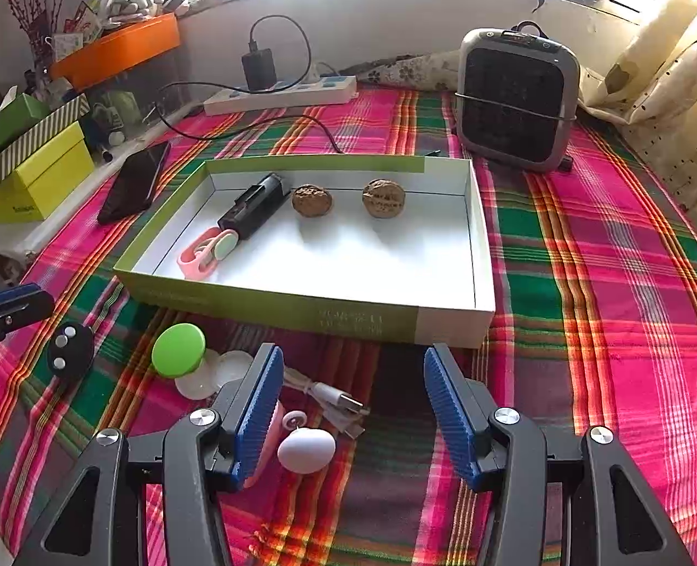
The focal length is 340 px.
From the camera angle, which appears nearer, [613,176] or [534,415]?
[534,415]

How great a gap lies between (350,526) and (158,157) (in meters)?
0.44

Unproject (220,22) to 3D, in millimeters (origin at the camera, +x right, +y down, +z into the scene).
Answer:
(-249, -498, 469)

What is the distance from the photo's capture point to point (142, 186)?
32.6 cm

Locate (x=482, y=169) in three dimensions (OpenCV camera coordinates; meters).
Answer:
(0.128, -0.107, 0.291)

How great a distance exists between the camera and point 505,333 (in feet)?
0.58

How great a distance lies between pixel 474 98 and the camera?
0.26m

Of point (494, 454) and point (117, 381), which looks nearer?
point (494, 454)

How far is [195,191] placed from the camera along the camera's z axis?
27.7 centimetres

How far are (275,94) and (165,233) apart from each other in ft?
1.05

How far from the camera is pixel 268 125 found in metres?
0.41

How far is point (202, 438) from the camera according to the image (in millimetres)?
70

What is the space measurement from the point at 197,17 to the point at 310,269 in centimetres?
62.9

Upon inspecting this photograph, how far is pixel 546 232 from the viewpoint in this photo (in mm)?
229

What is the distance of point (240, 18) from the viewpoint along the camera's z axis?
0.46 m

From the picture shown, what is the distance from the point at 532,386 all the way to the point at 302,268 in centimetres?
16.1

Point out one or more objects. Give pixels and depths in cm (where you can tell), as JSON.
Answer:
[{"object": "USB cable", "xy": [332, 400]}, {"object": "green disc", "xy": [178, 351], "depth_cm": 15.6}]

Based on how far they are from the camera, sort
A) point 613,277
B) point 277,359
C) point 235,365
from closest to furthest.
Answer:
1. point 277,359
2. point 235,365
3. point 613,277
